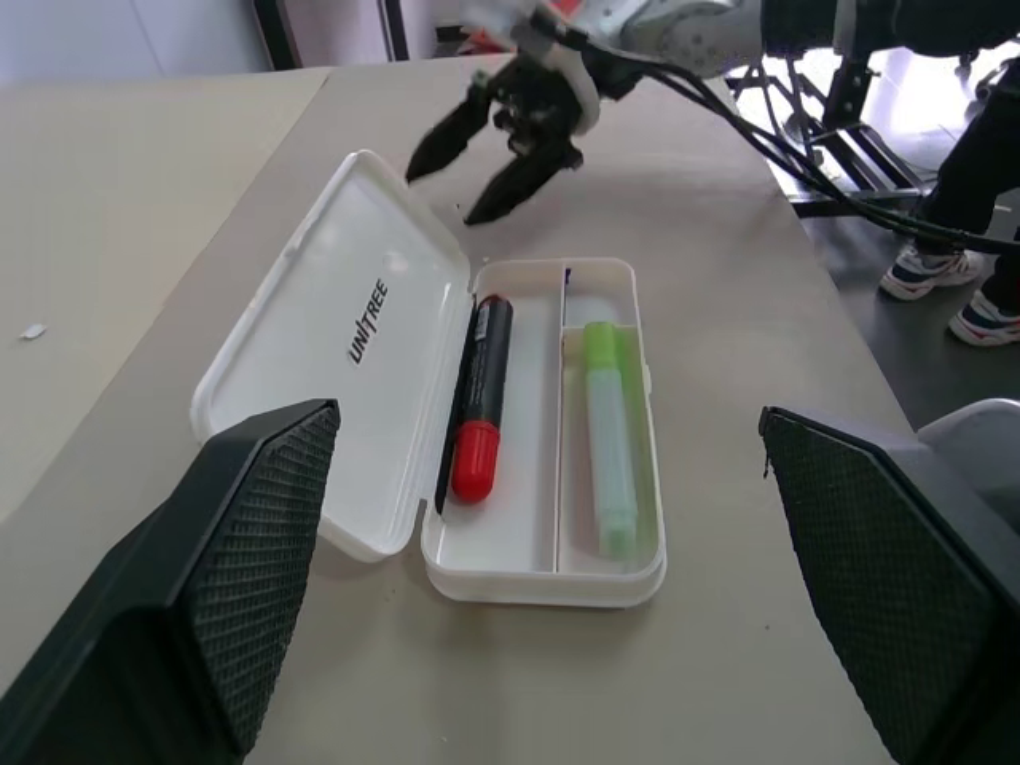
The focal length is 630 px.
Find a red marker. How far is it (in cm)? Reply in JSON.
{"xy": [472, 478], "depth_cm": 23.9}
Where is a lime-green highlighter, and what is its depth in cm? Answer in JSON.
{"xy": [614, 494], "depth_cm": 23.9}
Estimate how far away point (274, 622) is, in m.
0.074
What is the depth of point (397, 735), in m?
0.185
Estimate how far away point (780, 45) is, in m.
0.340
